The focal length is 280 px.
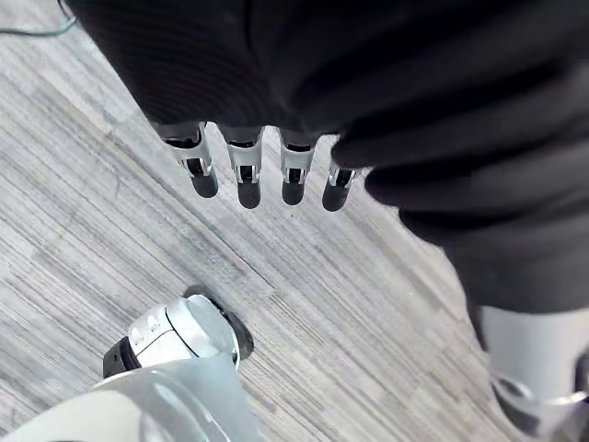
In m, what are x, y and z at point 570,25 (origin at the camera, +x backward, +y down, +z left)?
(-0.035, -0.027, -0.035)

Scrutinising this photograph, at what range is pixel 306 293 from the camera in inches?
26.11

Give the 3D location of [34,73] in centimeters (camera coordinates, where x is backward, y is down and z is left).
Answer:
(-52.8, -30.7, 51.7)

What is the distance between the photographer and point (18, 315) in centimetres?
49.9

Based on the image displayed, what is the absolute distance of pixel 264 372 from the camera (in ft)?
2.04

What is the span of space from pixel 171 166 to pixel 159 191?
5.9 cm

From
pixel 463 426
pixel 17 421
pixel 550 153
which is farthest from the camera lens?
pixel 463 426

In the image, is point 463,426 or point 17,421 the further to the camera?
point 463,426

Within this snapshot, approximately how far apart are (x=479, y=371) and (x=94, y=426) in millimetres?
970

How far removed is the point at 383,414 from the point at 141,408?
0.69m

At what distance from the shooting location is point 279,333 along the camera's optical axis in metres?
0.64

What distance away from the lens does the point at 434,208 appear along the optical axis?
0.226ft

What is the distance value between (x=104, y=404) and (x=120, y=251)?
0.43m

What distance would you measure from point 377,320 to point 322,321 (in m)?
0.15

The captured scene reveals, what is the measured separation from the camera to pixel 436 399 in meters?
0.76

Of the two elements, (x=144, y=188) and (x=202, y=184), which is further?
(x=144, y=188)

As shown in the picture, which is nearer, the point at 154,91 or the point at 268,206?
the point at 154,91

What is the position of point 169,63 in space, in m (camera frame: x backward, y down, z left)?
(-0.069, -0.042, 0.033)

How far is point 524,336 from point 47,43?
831mm

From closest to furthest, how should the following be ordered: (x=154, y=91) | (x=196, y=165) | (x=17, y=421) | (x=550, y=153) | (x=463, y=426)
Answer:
(x=550, y=153), (x=154, y=91), (x=196, y=165), (x=17, y=421), (x=463, y=426)

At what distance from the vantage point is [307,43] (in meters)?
0.05

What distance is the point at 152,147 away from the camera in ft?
1.91

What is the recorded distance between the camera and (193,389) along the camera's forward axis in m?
0.26
